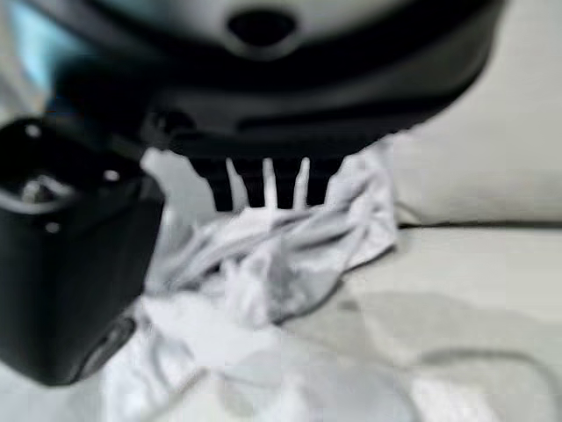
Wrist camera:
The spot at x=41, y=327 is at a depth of 0.07 m.
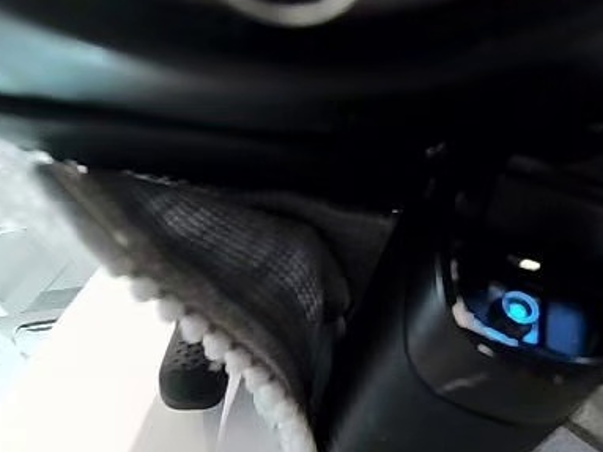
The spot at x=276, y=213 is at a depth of 0.08 m.
